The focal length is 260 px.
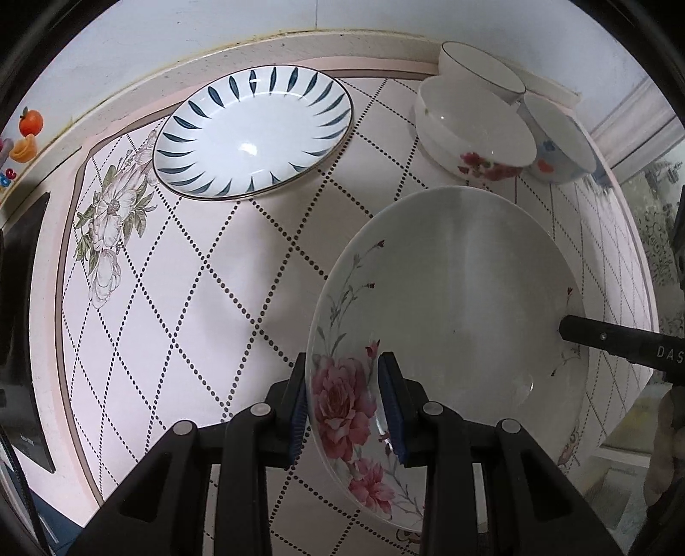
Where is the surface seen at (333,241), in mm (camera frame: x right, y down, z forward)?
(-8, -42, 217)

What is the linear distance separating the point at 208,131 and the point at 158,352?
0.805 feet

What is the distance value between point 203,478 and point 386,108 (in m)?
0.35

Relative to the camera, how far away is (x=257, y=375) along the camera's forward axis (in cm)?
19.3

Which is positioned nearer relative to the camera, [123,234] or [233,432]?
[233,432]

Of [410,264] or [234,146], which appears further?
[234,146]

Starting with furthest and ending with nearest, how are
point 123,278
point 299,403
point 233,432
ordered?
1. point 123,278
2. point 299,403
3. point 233,432

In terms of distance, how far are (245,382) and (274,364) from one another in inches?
1.14

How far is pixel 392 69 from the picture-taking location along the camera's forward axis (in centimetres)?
26.8

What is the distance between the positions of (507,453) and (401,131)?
297 mm

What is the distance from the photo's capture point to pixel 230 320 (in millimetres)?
201

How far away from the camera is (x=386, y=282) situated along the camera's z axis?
0.534 feet

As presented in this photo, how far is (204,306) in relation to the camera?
0.20 metres

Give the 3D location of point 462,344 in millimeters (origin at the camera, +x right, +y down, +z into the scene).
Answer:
(94, 42, 190)

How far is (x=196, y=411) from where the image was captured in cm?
18.2

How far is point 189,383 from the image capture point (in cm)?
18.7

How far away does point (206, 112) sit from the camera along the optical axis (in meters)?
0.23

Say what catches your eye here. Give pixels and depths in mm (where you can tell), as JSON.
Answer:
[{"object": "red-flower bowl", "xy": [475, 128]}, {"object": "blue-leaf plate", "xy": [254, 130], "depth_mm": 236}, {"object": "wall", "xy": [128, 42]}, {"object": "plain white bowl", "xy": [481, 70]}, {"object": "blue-dot bowl", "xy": [556, 137]}]
